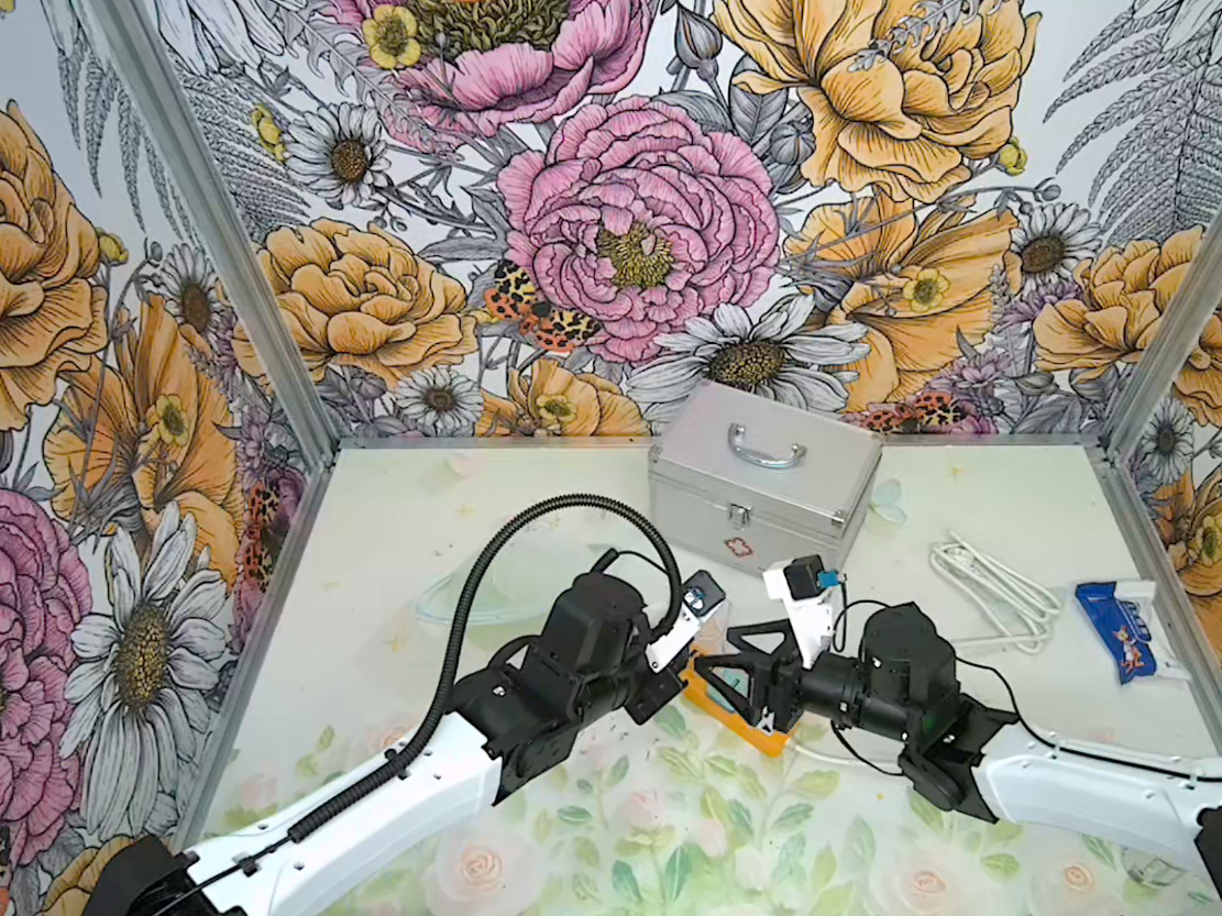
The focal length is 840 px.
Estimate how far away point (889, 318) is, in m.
1.113
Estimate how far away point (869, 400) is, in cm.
123.0
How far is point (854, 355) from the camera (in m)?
1.160
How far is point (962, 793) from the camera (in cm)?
64.4
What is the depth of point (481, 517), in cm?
115.3
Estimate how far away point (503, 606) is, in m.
1.061
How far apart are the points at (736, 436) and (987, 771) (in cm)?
52.5
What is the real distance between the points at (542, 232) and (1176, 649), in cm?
93.0
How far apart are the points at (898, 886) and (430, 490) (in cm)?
79.9
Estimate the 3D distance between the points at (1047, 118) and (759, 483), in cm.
50.9
